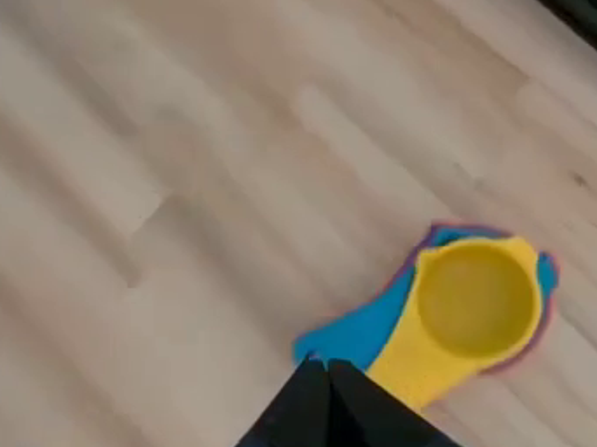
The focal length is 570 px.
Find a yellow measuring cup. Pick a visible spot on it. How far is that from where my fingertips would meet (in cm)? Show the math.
Where the fingertips would meet: pixel (331, 380), depth ≈ 10.9 cm
Yellow measuring cup: pixel (473, 315), depth ≈ 30.4 cm
Ahead = object depth - fingertip depth = 30.4 - 10.9 = 19.5 cm
Right of the fingertips ≈ 9.5 cm
Down from the fingertips ≈ -0.1 cm
Straight-line distance = √(ahead² + right² + down²) = √(19.5² + 9.5² + (-0.1)²) = 21.7 cm
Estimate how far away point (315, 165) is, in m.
0.373
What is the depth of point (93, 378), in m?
0.395
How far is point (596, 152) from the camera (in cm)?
34.6
